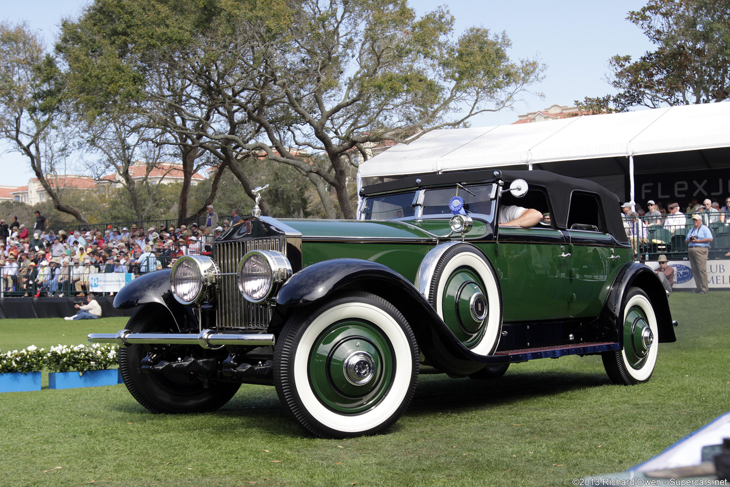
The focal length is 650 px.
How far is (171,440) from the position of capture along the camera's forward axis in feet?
14.3

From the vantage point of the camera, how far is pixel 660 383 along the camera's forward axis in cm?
655

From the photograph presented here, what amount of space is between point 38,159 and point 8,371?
26294 mm

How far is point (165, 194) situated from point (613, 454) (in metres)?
57.5

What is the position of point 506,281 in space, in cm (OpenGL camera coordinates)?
(121, -33, -556)

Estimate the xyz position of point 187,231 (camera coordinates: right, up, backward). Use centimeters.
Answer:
(-567, 39, -2083)

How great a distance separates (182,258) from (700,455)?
4.27m

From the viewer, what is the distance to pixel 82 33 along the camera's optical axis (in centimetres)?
2297

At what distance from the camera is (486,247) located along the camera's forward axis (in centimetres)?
546

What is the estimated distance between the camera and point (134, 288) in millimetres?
5367

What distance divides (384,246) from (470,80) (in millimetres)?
16907

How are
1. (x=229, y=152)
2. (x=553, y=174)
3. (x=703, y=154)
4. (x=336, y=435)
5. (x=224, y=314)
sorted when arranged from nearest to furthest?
(x=336, y=435) → (x=224, y=314) → (x=553, y=174) → (x=703, y=154) → (x=229, y=152)

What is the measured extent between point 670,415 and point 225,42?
733 inches

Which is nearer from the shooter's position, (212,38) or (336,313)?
(336,313)

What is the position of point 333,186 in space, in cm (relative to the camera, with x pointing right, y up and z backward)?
(-116, 210, -2392)

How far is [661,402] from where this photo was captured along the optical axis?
214 inches

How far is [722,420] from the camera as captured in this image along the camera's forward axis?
1610 millimetres

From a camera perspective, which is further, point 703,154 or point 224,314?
point 703,154

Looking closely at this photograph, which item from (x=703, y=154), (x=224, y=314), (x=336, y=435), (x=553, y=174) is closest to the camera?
(x=336, y=435)

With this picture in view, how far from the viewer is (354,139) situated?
73.0 ft

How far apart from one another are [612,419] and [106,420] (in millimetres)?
3863

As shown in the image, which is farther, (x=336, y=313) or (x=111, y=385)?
(x=111, y=385)

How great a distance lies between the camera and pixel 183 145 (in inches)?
977
